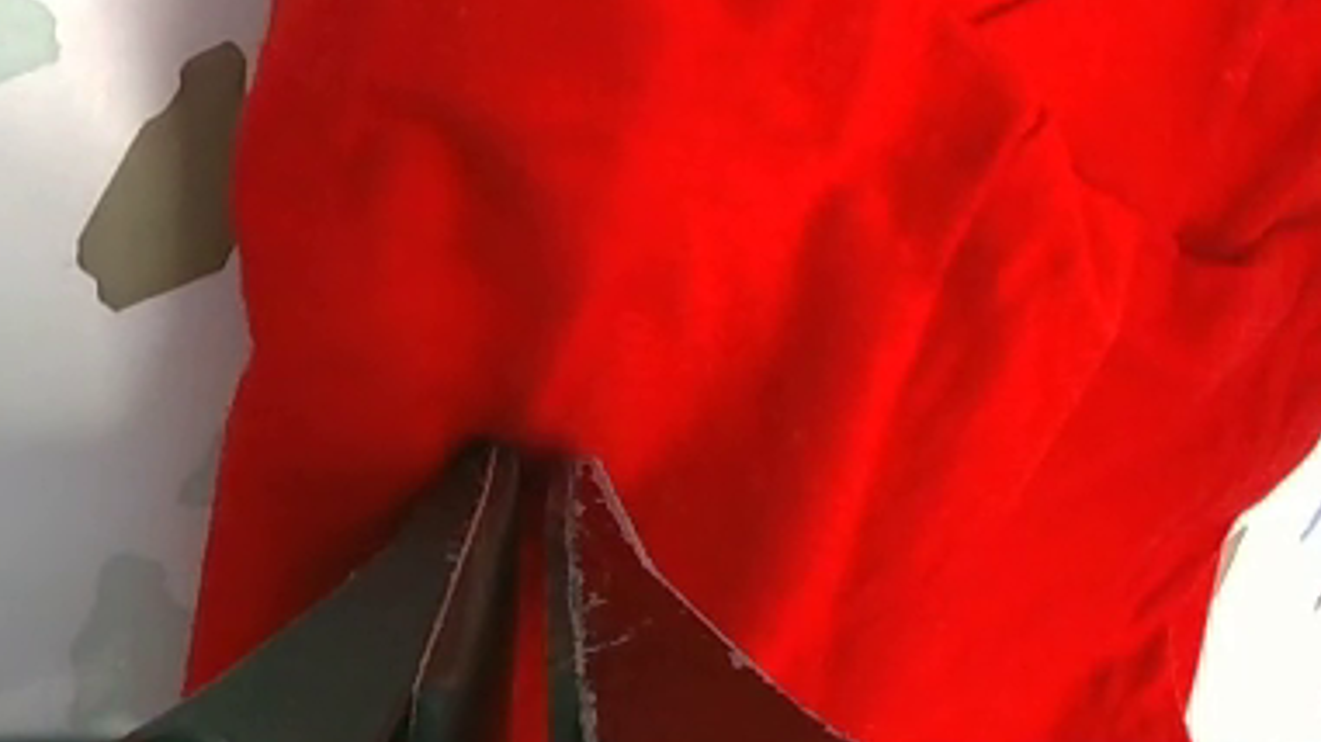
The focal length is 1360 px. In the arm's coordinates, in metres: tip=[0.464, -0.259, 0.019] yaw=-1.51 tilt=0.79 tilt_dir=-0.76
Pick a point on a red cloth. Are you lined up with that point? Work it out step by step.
Red cloth: at (833, 67)
Going straight down, the gripper lands at: (493, 447)
Error right in the picture ~ 0.040 m
Error up in the picture ~ 0.042 m
Picture right, in the arm's axes = (cos(yaw), sin(yaw)) = (cos(-1.51), sin(-1.51)) = (0.061, -0.998)
Picture up, in the arm's axes = (-sin(yaw), cos(yaw)) = (0.998, 0.061)
Move = error right * picture right + error up * picture up = 0.040 * (0.061, -0.998) + 0.042 * (0.998, 0.061) = (0.044, -0.037) m
Target = tip + move = (0.464, -0.259) + (0.044, -0.037) = (0.508, -0.296) m
Length of the move = sqrt(0.044**2 + (-0.037)**2) = 0.057 m
Lined up (within 0.02 m)? 0.057 >= 0.02, so no
